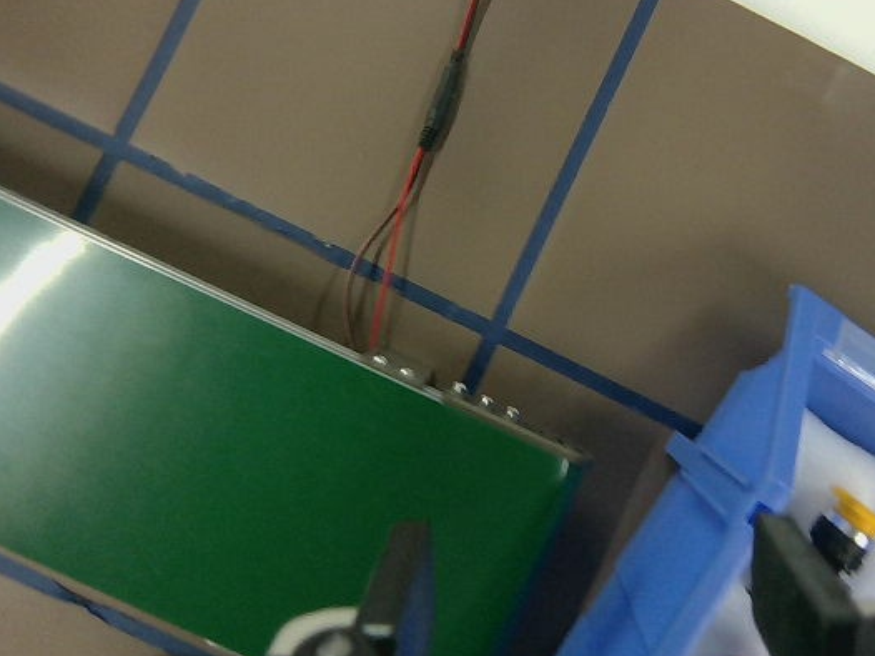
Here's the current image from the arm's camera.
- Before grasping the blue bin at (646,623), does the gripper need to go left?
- No.
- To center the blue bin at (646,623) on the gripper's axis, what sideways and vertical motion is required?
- 4.0 centimetres to the right; 12.4 centimetres down.
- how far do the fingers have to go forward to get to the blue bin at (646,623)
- Roughly 19.1 centimetres.
